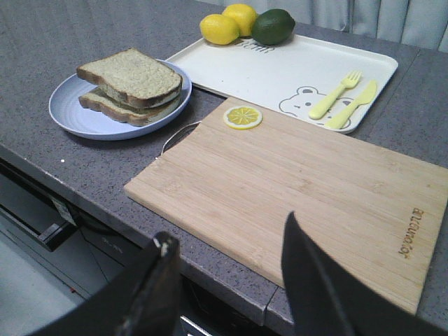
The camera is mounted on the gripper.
the cutting board at pixel [369, 202] L/R = Right.
gripper advance to level with the cutting board at pixel [369, 202] = 25 centimetres.
